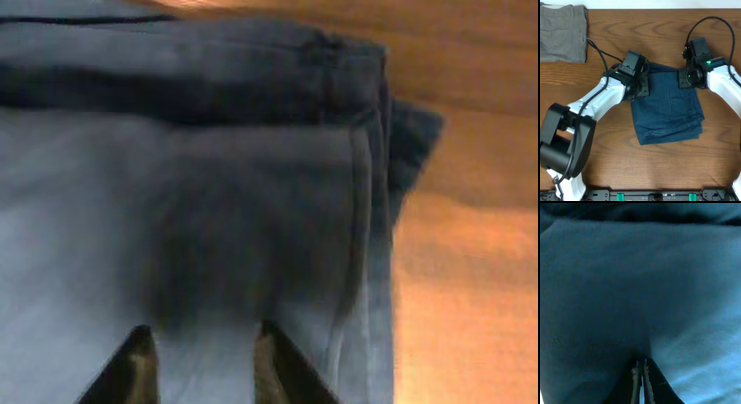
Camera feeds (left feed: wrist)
Depth to the point at (195,189), please. 5.2 inches
Depth to the point at (174,301), please. 5.3 inches
Depth to the point at (239,191), please. 5.2 inches
Depth to the point at (4,242), please. 5.2 inches
Depth to the point at (55,402), please. 5.5 inches
Depth to the point at (123,143), please. 5.1 inches
